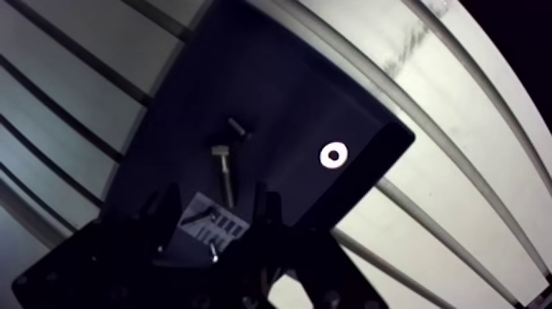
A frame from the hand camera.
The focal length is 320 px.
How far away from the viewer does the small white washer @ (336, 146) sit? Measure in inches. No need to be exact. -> 7 in.
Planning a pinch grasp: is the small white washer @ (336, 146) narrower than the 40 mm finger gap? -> Yep.
